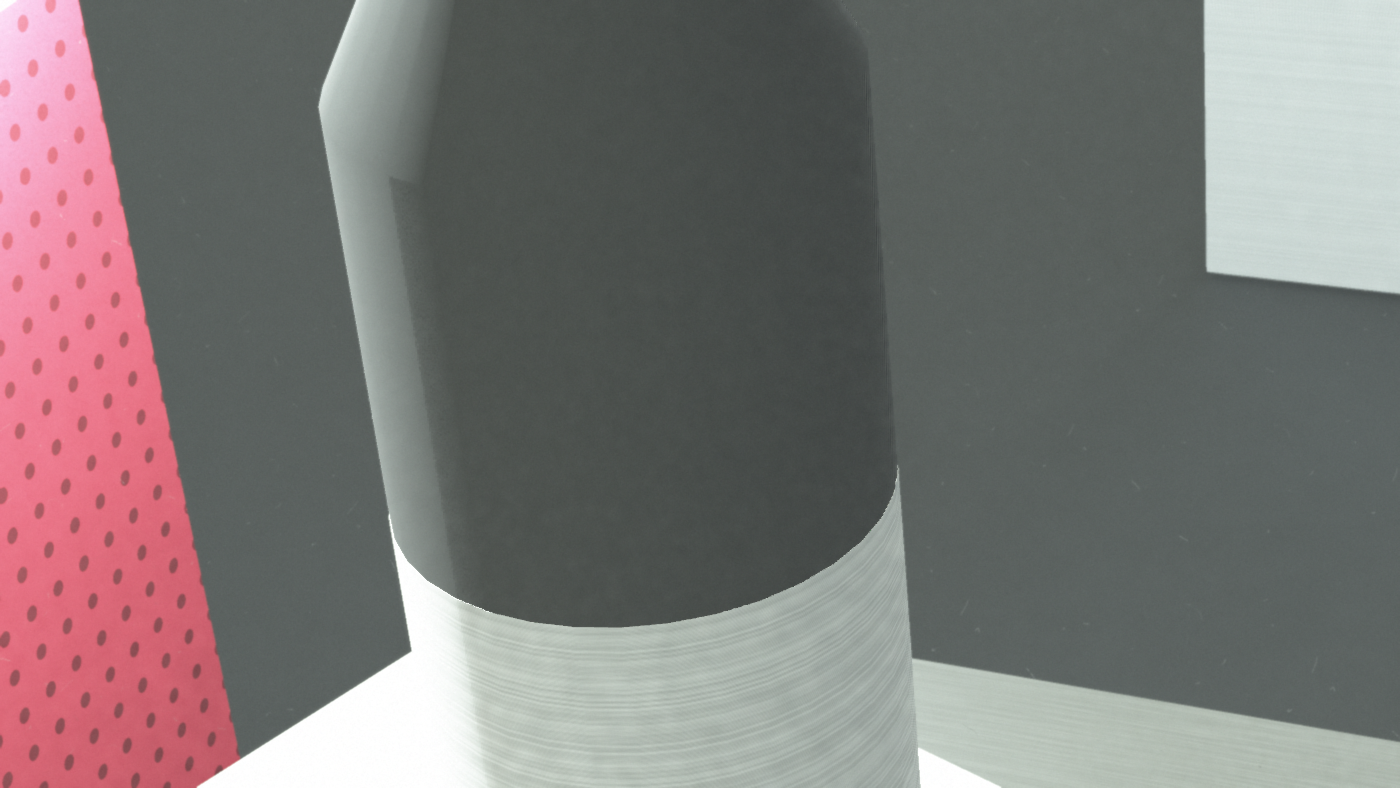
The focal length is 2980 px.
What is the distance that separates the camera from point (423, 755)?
2.336 feet

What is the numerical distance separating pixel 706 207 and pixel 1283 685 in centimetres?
237.2

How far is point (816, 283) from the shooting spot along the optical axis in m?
0.462

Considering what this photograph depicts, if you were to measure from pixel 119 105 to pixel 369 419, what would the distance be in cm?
101.9

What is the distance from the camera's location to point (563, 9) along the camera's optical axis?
0.437 meters

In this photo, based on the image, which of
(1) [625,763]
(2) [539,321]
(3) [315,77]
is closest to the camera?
(2) [539,321]

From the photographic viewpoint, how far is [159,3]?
4.442m

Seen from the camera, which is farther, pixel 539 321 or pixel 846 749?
pixel 846 749

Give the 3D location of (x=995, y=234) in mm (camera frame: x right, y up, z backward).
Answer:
(352, 190, -3555)

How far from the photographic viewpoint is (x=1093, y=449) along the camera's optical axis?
311.8cm

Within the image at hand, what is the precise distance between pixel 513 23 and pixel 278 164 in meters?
3.524

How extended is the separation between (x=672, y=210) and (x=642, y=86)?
19mm

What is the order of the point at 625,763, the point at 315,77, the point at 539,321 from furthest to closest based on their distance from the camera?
the point at 315,77 > the point at 625,763 > the point at 539,321

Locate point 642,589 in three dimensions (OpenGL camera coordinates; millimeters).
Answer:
(-9, -31, -473)

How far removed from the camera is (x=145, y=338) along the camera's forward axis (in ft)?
5.103

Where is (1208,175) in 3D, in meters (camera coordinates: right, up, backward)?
(0.573, 0.246, -3.356)

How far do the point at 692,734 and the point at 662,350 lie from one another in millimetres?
72

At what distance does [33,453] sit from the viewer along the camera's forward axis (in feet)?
4.849

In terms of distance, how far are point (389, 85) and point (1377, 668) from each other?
2409 mm

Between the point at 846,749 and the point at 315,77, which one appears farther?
the point at 315,77

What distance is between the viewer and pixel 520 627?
1.583ft

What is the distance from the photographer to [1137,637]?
282.2 cm

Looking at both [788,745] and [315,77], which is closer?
[788,745]
